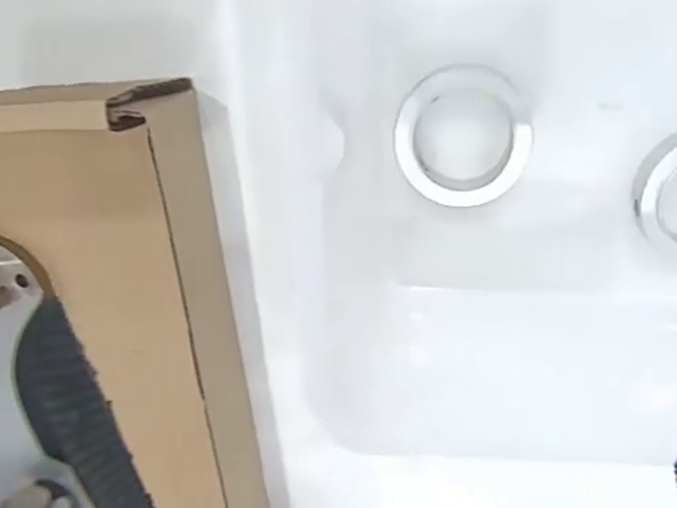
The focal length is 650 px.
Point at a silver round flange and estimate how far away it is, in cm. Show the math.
Location: (482, 86)
Edges: (463, 65), (463, 205)
Apparent size = 205 − 65 = 140 px
True size ≈ 4.8 cm
Depth = focal length × true size / apparent size = 650 × 4.8 / 140 = 22.3 cm
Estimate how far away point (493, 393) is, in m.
0.291
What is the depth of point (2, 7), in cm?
23.9
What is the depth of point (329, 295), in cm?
27.8
